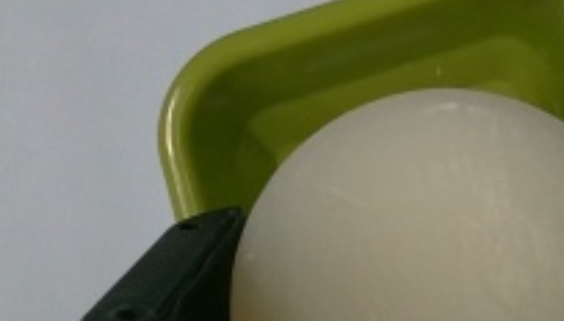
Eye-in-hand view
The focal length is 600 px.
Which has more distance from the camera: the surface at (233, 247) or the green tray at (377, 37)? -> green tray at (377, 37)
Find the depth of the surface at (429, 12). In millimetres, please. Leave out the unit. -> 118
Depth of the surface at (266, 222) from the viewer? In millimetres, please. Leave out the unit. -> 81
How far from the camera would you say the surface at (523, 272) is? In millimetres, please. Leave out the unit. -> 69
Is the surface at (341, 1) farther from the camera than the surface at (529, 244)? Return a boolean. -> true
